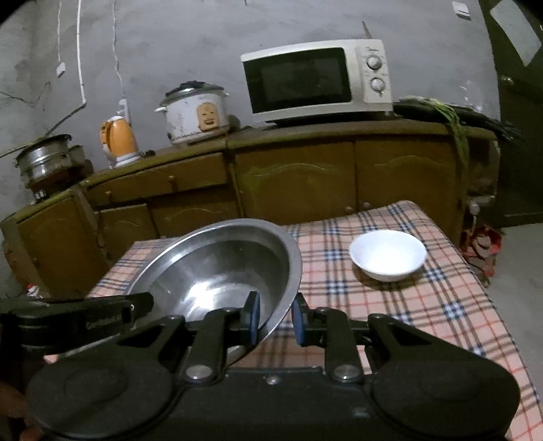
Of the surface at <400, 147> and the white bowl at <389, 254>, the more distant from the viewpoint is the surface at <400, 147>.
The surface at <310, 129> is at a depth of 67 cm.
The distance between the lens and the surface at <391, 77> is 89 cm.
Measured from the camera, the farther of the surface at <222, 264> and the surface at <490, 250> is the surface at <490, 250>.
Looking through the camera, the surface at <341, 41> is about 57 cm away.
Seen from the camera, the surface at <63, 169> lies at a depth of 89 cm.
